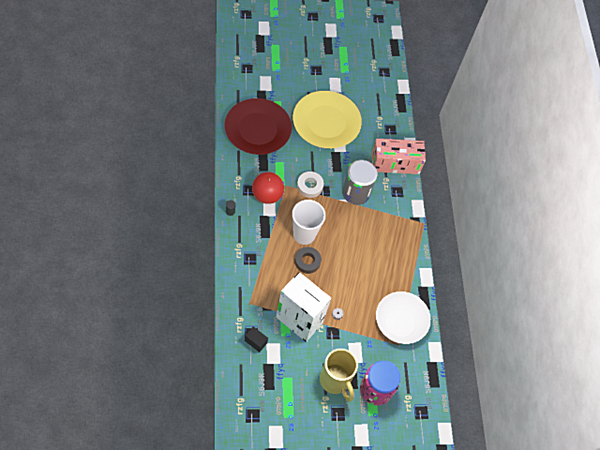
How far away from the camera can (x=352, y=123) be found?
7.366ft

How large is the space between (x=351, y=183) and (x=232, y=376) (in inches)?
21.82

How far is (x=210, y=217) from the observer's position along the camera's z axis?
2.760 meters

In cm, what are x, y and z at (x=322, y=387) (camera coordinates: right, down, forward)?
(5.3, 37.5, 191.4)

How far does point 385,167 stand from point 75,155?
3.876 feet

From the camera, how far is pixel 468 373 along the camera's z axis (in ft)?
8.524

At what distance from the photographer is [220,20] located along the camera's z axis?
93.54 inches

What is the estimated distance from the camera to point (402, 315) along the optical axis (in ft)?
6.598

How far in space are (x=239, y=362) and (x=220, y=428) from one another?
0.159m

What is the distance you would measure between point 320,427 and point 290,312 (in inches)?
10.53

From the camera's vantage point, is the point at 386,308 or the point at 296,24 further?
the point at 296,24

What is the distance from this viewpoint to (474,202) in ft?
8.601

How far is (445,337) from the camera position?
264.5cm

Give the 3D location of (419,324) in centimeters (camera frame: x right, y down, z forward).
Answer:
(28.7, 24.0, 199.4)

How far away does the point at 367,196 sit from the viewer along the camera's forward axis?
6.940 feet

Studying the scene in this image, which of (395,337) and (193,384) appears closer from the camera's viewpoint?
(395,337)

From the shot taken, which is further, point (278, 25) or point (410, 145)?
point (278, 25)
